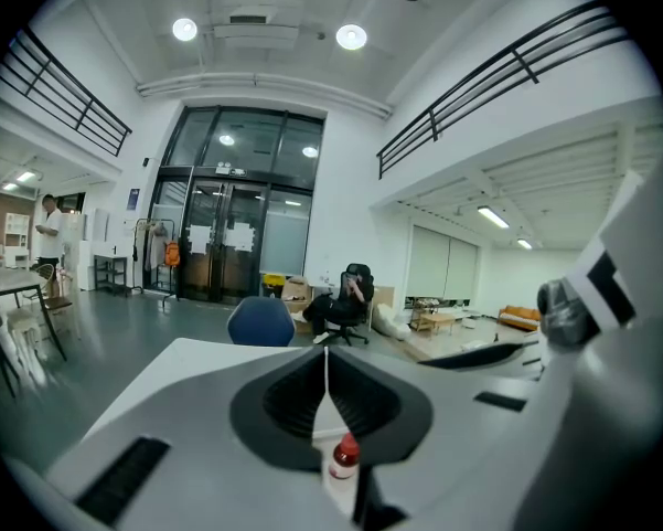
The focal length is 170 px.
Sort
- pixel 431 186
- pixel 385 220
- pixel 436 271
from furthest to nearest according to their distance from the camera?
pixel 436 271 > pixel 385 220 > pixel 431 186

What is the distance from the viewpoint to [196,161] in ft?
8.13

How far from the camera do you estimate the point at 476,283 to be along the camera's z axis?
185.46 inches

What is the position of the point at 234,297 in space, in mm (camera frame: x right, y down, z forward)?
(-1850, 614, 2877)

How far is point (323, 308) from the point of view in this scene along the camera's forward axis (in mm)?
2055

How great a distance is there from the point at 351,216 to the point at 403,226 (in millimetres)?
1283

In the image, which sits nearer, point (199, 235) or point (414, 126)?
point (414, 126)

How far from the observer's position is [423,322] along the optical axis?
131.37 inches

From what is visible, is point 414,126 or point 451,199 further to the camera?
point 451,199

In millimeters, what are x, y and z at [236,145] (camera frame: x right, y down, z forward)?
(-1968, -2526, 2741)

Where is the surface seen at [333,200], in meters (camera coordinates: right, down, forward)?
(0.046, -1.276, 3.131)

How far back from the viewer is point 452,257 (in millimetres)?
4300

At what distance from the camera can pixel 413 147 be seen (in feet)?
7.55

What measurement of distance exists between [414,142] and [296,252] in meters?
2.93

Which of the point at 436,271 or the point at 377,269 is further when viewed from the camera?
the point at 436,271

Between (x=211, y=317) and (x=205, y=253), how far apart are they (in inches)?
48.61

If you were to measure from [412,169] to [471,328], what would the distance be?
440.5 centimetres

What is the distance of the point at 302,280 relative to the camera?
9.085 feet

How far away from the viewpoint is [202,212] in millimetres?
2616

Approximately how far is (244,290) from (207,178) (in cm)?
233.9

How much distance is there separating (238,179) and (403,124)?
3.37 meters

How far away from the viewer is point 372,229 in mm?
3374

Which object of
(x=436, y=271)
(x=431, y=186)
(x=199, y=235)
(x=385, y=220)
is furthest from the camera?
(x=436, y=271)
